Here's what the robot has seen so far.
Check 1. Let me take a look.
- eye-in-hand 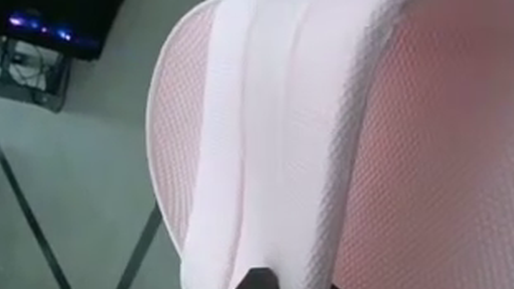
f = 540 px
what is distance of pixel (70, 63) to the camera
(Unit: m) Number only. 2.56
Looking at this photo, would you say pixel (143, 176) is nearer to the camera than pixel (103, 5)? Yep.
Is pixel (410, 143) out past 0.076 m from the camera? Yep.
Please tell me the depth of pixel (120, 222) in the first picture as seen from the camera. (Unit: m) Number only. 2.08
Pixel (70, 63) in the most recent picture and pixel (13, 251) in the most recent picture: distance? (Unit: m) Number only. 1.04
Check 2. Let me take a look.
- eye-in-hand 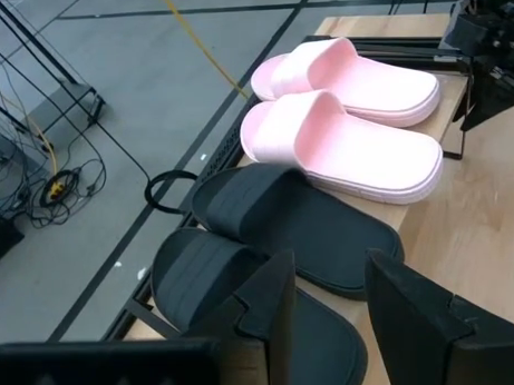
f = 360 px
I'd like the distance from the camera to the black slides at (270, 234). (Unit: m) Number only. 0.35
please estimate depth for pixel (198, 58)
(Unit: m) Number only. 2.73
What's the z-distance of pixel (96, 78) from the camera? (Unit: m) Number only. 3.14
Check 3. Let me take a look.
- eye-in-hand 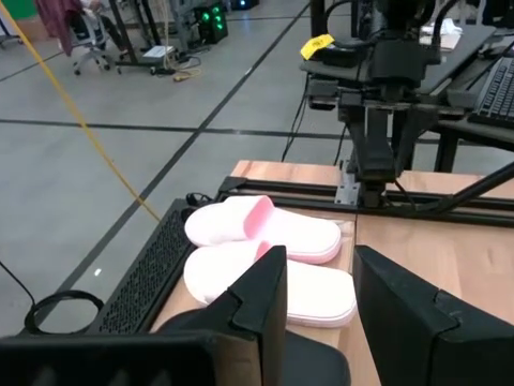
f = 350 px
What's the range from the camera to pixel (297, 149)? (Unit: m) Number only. 2.50
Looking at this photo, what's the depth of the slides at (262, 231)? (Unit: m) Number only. 0.54
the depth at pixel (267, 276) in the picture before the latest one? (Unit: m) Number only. 0.08
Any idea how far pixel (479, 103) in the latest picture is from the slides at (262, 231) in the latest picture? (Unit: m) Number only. 0.84
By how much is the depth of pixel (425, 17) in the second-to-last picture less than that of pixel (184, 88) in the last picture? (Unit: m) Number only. 2.87
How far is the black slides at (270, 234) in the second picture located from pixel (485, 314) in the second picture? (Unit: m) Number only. 0.29
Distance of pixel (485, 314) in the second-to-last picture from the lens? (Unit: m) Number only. 0.06
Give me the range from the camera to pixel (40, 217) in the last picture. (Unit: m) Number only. 2.34
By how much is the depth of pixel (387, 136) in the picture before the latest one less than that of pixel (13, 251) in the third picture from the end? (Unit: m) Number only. 2.37
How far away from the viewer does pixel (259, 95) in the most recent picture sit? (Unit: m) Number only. 3.27
